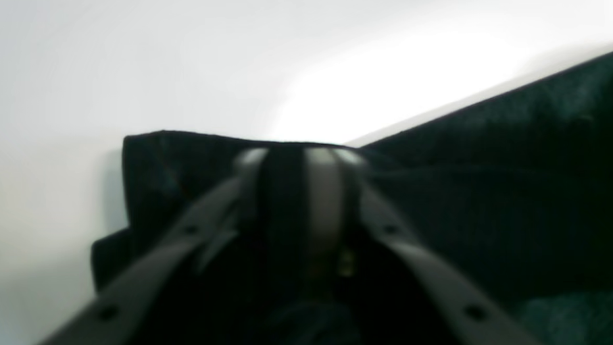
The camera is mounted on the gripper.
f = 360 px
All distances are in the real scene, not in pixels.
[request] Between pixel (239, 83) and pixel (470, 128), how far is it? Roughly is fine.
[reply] about 96 mm
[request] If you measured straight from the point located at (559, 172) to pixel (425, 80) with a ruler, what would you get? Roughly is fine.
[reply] about 62 mm
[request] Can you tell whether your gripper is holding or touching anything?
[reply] A blurry dark shape that may be the gripper is in front of the dark fabric, but it isn't clear whether it's touching it.
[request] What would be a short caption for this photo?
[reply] Dark cloth on a white surface
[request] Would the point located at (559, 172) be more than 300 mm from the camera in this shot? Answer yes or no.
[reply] no
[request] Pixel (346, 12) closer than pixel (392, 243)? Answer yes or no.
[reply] no
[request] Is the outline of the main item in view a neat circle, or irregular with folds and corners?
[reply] Irregular, with folds and corners
